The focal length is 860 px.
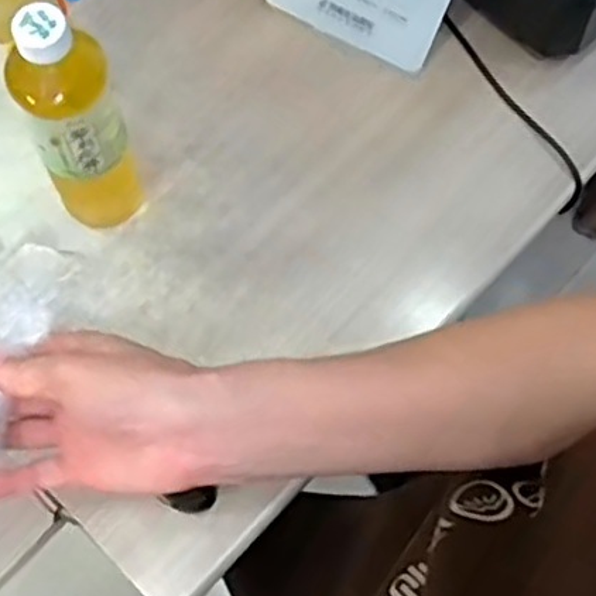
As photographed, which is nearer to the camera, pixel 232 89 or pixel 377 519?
pixel 377 519

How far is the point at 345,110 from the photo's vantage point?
2.382 feet

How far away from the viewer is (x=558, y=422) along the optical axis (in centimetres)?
40.9

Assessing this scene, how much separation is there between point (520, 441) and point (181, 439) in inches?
6.22

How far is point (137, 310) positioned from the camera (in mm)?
637

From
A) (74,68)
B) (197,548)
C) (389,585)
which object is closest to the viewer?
(389,585)

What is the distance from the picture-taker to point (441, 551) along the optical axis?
0.403 m

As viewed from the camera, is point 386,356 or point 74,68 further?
point 74,68

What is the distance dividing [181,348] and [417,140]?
0.264 meters

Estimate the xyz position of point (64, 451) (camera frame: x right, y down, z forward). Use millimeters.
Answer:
(-119, 77, 441)

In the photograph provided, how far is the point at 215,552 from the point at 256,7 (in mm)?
453

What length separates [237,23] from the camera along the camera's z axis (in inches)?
29.45

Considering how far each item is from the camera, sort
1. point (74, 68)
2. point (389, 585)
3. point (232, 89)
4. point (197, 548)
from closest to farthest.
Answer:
point (389, 585) < point (74, 68) < point (197, 548) < point (232, 89)

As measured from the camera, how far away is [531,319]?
41.9 centimetres

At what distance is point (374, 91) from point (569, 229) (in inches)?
37.94

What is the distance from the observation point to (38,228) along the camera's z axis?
2.099ft

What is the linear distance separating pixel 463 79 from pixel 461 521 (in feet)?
1.364

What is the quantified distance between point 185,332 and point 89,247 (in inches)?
3.85

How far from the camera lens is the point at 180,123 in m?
0.702

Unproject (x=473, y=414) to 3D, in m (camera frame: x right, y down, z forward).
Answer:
(0.082, 0.054, 0.408)

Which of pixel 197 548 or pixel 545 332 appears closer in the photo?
pixel 545 332

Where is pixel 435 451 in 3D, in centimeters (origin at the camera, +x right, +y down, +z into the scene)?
(6.4, 7.1, 41.1)

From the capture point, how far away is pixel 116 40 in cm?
70.5
